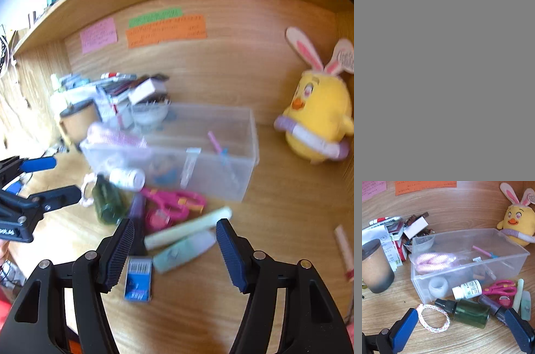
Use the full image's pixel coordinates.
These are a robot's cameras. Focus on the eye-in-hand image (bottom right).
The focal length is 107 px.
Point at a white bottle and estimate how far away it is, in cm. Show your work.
Location: (467, 289)
Opposite edges: (453, 295), (480, 286)
Span in pixels = √((480 - 453)² + (295 - 286)²) = 28 px
True span ≈ 5.0 cm
Depth = focal length · true span / span in pixels = 107 · 5.0 / 28 = 19.1 cm
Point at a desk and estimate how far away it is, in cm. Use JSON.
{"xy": [461, 348], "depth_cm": 14.5}
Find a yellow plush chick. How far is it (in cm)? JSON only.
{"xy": [519, 222], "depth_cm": 30.1}
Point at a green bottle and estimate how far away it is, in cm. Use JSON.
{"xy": [470, 313], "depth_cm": 15.2}
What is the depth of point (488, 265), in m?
0.19
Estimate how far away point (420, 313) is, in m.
0.18
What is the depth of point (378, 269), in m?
0.18
